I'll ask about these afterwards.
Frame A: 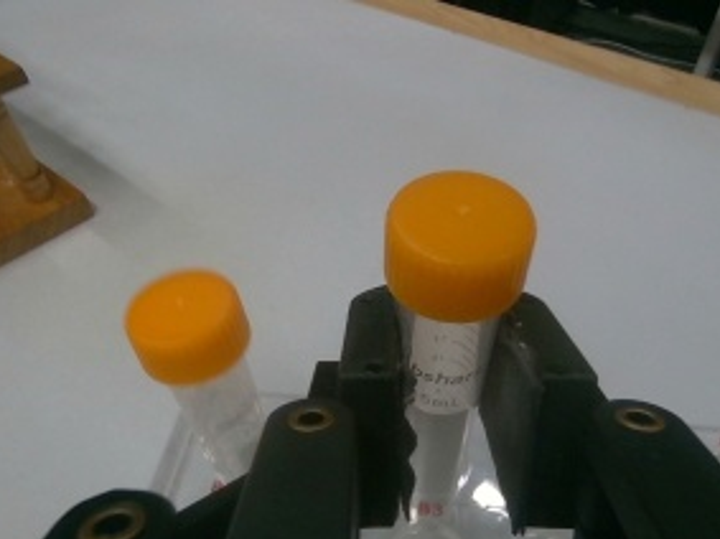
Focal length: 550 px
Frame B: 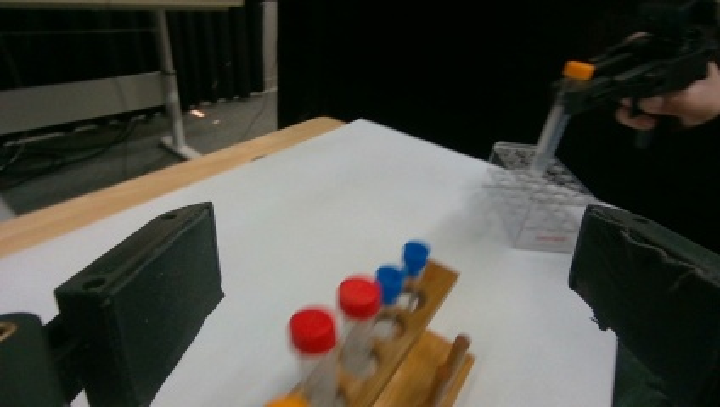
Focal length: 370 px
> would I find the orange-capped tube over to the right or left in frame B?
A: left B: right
B
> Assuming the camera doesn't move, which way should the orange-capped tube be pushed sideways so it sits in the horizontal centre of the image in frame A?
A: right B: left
A
